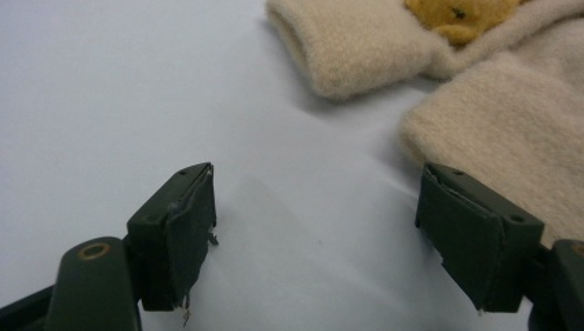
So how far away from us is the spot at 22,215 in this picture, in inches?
4.2

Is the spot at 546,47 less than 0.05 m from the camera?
no

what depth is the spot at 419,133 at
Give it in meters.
0.102

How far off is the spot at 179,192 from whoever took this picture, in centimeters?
7.5

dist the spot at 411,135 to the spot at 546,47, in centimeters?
6.6

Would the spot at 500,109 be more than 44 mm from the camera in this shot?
yes

